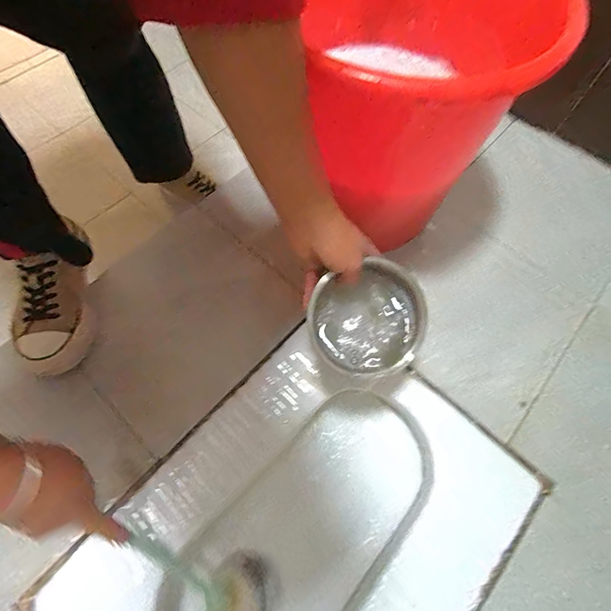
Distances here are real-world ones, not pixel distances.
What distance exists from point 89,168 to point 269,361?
2.168 feet

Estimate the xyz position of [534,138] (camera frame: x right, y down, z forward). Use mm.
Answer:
(458, -333, 721)

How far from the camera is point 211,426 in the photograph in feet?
1.60

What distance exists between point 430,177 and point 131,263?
46.1cm

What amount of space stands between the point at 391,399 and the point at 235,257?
32.6 centimetres

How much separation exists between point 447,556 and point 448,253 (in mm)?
438

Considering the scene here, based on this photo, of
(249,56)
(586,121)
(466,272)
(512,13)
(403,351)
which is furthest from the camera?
(586,121)

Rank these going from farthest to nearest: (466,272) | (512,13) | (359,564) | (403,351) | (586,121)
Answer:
(586,121)
(466,272)
(359,564)
(512,13)
(403,351)

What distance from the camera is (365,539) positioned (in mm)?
515

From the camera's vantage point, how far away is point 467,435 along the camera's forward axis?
1.594 feet

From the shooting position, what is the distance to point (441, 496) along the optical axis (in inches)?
18.26

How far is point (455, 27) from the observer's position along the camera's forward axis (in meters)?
0.50

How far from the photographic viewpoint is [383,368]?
0.40 m

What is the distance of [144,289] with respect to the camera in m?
0.56

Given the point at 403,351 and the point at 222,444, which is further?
the point at 222,444

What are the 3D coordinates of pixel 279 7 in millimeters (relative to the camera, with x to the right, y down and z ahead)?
(-18, -209, 253)

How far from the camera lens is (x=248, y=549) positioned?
0.53 m

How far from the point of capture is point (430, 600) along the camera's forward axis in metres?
0.41

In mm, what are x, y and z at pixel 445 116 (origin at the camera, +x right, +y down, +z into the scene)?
(129, -173, 331)

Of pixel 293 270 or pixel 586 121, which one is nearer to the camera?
pixel 293 270

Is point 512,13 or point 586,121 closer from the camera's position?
point 512,13

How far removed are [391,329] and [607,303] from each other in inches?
16.87

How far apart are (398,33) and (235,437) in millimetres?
637
